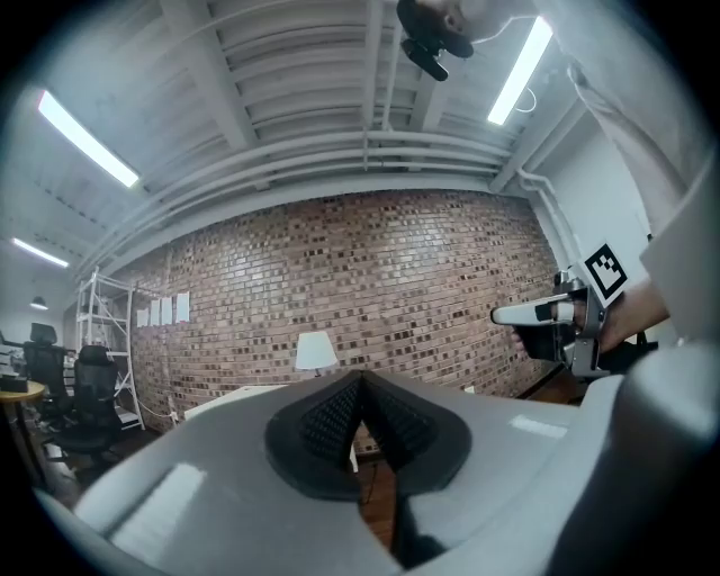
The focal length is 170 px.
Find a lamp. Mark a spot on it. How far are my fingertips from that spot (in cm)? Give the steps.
Where the fingertips would meet: at (370, 365), depth ≈ 11.0 cm
Lamp: at (316, 352), depth ≈ 77.7 cm
Forward = object depth − fingertip depth = 77.7 − 11.0 = 66.7 cm
Right of the fingertips ≈ -21.2 cm
Down from the fingertips ≈ 26.4 cm
Straight-line distance = √(forward² + right² + down²) = √(66.7² + (-21.2)² + 26.4²) = 74.8 cm
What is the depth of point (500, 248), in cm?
151.2
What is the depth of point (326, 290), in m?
1.331
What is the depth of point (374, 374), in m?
0.104
